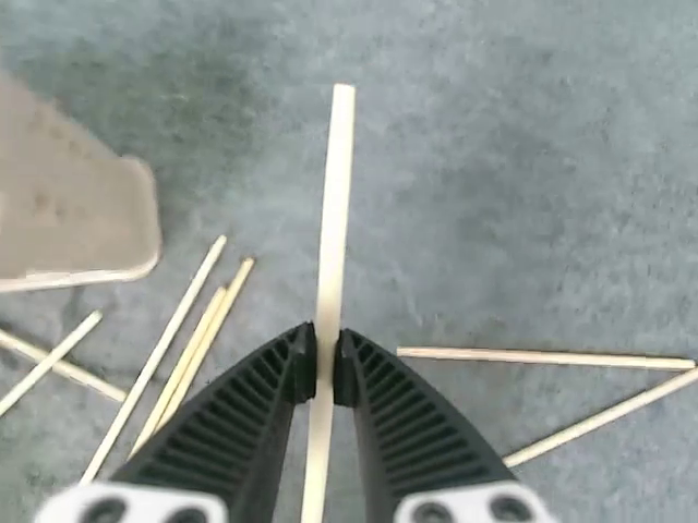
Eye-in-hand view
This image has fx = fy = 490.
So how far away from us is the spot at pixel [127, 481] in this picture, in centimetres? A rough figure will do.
8 cm or so.
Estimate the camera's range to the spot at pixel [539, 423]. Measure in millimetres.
Looks like 311 mm.
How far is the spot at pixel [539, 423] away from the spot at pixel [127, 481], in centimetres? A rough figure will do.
About 29 cm, straight-line.
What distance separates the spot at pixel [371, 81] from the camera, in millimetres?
It's roughly 311 mm from the lens.
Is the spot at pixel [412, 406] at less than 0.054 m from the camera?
no
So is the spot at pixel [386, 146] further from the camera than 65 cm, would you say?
no
